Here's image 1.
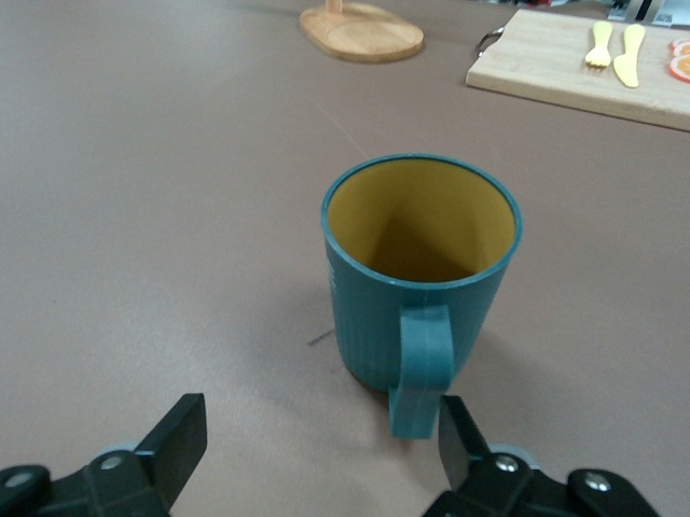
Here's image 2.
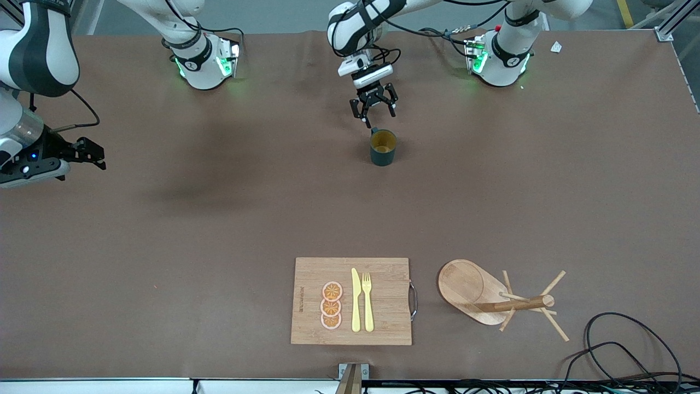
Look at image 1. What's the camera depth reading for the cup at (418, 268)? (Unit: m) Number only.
0.25
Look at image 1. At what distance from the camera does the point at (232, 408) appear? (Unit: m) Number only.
0.22
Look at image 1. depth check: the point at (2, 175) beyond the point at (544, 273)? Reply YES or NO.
YES
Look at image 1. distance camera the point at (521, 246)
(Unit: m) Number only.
0.29
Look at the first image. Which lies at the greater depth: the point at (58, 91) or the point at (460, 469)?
point at (58, 91)
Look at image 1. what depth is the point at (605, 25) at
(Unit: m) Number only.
0.53
